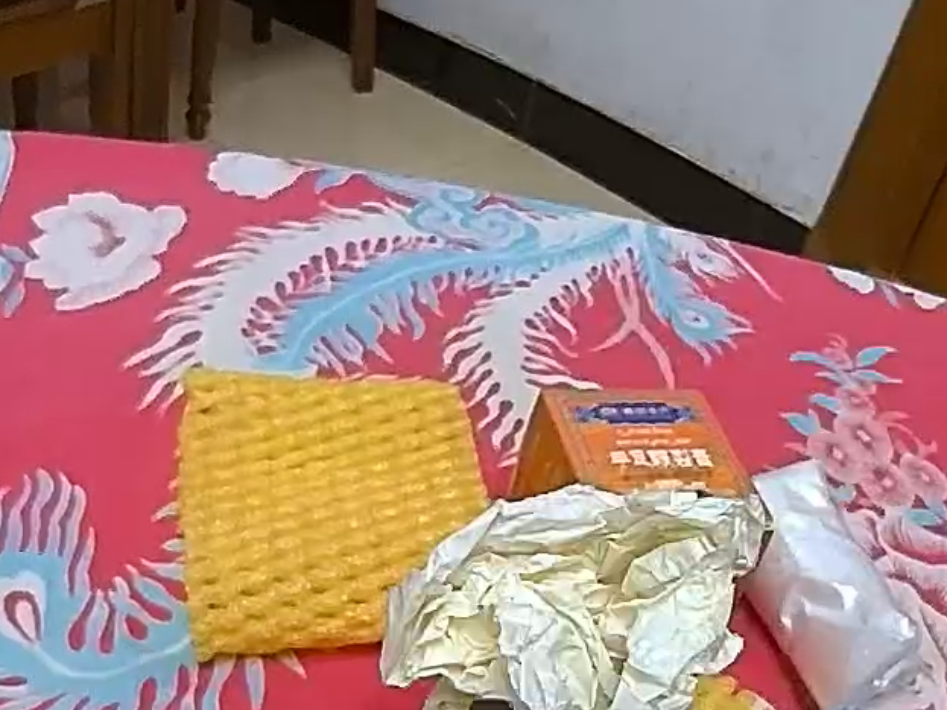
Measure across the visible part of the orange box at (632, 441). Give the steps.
Actual size ≈ 4.9 cm
Opposite edges: (524, 442), (728, 441)
Size in pixels = √((728 − 524)² + (442 − 441)²) = 204 px
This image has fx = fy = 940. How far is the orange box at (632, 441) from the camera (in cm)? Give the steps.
Distance = focal length × actual size / size in pixels = 940 × 4.9 / 204 = 22.6 cm
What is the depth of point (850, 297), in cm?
39.7
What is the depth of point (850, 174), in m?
1.326
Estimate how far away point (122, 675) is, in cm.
18.9
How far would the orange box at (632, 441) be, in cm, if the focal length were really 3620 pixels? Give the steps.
Distance = focal length × actual size / size in pixels = 3620 × 4.9 / 204 = 87.0 cm
